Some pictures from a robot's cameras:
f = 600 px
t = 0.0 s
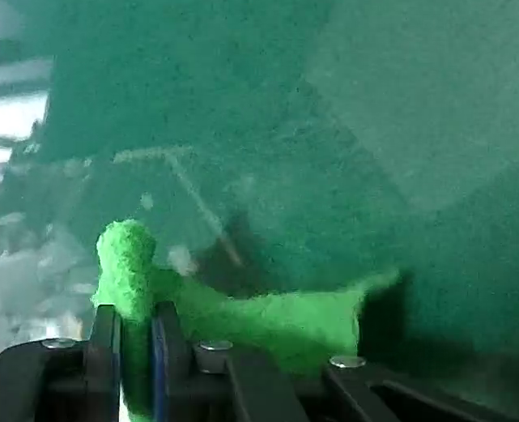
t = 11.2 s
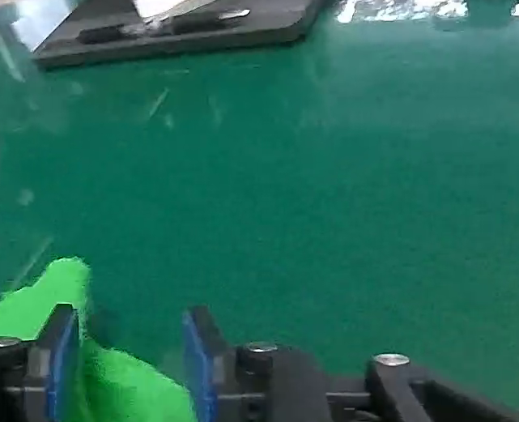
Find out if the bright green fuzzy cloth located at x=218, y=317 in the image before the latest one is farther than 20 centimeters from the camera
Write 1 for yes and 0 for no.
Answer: 0
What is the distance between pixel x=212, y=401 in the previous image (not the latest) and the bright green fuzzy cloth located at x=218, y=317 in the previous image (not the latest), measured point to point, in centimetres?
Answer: 5.3
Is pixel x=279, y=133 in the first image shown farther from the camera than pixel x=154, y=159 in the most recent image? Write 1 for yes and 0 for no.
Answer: 0
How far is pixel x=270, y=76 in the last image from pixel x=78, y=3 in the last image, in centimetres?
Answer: 29.7
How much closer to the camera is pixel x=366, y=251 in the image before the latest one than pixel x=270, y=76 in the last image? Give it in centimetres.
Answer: 18.3
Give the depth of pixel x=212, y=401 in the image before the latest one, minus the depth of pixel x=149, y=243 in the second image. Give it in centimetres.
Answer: -16.8
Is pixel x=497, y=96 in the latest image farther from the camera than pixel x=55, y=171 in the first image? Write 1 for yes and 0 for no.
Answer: 0
